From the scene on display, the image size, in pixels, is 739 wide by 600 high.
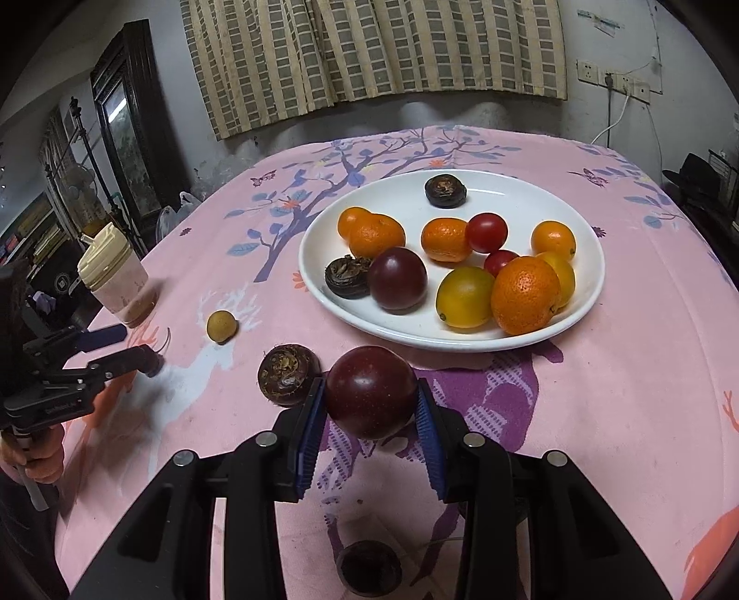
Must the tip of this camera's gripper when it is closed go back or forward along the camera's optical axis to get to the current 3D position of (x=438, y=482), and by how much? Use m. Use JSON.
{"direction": "back", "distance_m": 0.061}

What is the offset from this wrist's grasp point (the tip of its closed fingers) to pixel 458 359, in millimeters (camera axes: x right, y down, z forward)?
(52, -9, 36)

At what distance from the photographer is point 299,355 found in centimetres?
17.1

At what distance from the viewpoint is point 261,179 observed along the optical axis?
0.509 m

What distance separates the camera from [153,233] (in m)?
1.382

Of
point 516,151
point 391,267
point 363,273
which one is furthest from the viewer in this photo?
point 516,151

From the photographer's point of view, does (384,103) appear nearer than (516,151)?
No

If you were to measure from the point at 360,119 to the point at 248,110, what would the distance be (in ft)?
1.550

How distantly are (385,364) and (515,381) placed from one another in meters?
0.091

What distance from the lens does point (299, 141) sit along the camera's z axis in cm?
102.1

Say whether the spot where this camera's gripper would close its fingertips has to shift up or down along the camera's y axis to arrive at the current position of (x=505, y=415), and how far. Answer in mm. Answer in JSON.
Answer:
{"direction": "down", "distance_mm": 18}

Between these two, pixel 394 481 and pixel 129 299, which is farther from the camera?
pixel 129 299

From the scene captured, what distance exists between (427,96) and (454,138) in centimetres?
54.3

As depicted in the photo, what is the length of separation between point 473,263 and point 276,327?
16.6 cm

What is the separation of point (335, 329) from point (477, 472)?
0.153 meters

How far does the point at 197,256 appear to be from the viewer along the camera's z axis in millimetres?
341

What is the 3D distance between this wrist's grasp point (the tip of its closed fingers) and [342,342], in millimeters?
70

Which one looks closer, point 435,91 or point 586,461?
point 586,461

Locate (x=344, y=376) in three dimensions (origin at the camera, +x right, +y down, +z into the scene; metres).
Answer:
(-0.010, 0.023, 0.105)

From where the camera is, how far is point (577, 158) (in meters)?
0.366

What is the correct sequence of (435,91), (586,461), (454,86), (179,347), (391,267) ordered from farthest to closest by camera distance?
(435,91), (454,86), (179,347), (391,267), (586,461)

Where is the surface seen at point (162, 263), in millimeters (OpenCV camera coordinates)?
(-335, -82, 362)

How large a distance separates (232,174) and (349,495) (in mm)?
1272

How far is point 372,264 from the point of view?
0.185 meters

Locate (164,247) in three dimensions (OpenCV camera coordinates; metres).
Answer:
(-0.369, -0.121, 0.400)

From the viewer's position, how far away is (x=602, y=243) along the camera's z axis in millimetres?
206

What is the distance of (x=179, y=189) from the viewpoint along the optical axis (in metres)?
1.207
